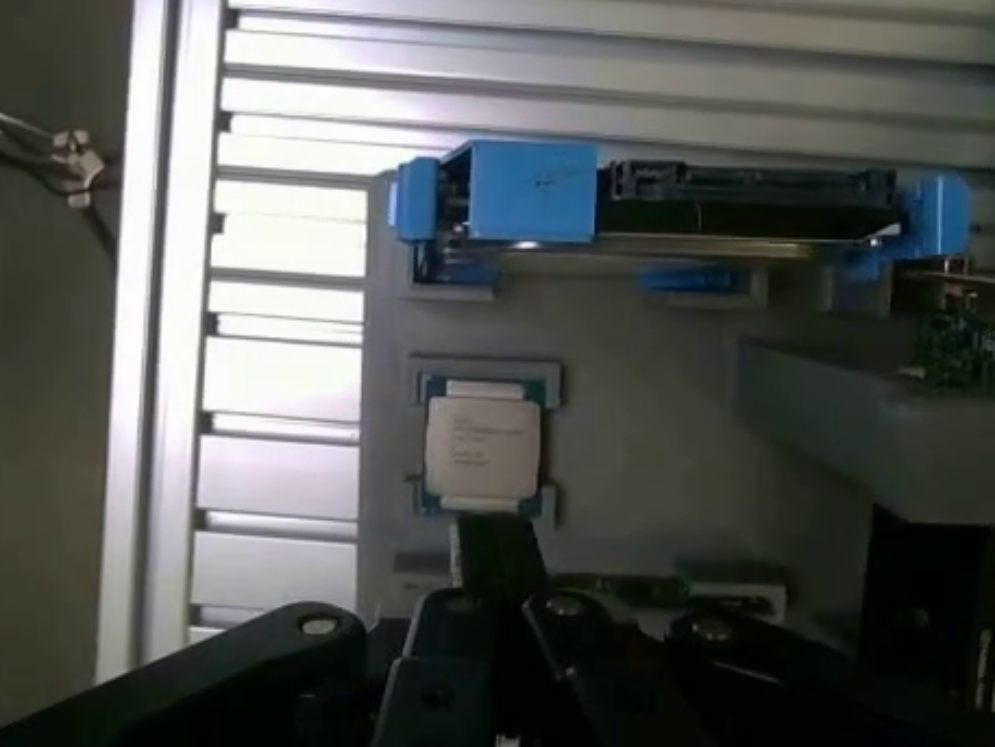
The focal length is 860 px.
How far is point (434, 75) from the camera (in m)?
0.34
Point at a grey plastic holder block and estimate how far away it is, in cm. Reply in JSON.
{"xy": [935, 456], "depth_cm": 19.5}
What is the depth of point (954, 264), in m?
0.28
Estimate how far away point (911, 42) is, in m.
0.33
